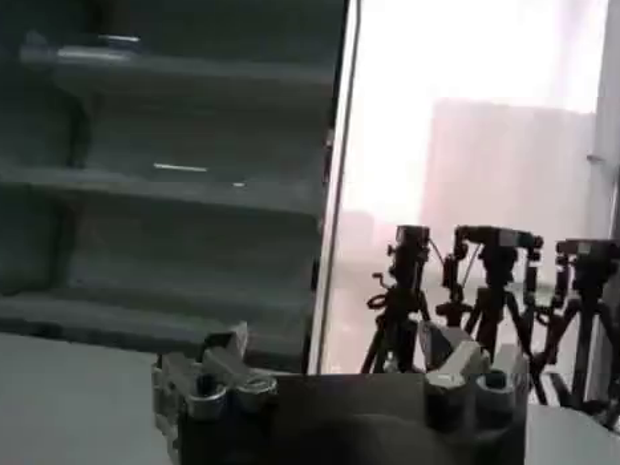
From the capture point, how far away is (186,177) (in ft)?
5.109

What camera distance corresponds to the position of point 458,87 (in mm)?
1638

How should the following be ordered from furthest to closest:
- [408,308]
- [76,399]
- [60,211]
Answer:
1. [60,211]
2. [408,308]
3. [76,399]

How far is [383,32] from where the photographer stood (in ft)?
5.388

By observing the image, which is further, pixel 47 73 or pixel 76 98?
pixel 76 98

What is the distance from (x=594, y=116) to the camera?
5.271ft

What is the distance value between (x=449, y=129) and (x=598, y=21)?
0.689 metres

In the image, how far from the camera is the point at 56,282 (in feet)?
5.011

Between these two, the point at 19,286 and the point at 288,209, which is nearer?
the point at 288,209

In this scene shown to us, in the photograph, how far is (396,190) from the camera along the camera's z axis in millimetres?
1621

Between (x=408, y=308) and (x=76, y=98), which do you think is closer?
(x=408, y=308)

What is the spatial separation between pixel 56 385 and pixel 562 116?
1.771 meters

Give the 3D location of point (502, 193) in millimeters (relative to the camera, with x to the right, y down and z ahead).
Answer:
(726, -147, 1630)

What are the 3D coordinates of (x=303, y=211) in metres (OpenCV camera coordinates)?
(-0.016, -0.053, 1.154)

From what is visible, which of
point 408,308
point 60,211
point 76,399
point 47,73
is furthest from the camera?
point 60,211

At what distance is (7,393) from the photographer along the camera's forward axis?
0.500 metres

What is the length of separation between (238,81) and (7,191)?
0.743 meters

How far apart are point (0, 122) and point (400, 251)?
1.165 metres

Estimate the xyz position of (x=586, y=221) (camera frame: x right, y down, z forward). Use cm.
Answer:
(104.4, -4.3, 161.2)

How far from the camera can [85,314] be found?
118.9 centimetres

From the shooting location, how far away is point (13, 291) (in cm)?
135.7

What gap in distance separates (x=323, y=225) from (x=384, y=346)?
405 mm

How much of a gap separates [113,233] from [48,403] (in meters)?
1.145
